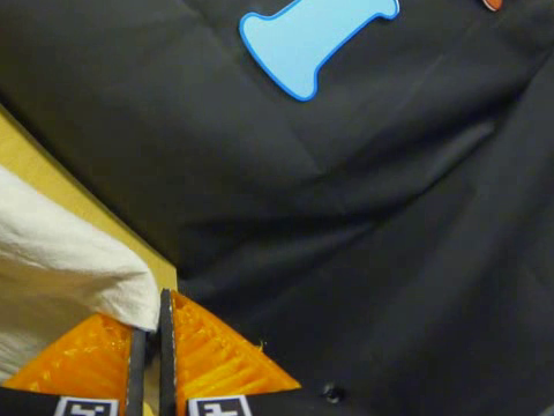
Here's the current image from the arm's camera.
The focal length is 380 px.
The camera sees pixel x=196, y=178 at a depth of 56.9 cm.
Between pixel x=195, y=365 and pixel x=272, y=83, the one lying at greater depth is pixel x=272, y=83.
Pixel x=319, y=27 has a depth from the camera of 50.0 cm.
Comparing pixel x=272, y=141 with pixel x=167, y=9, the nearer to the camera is pixel x=167, y=9.
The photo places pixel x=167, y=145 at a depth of 52.0 cm.
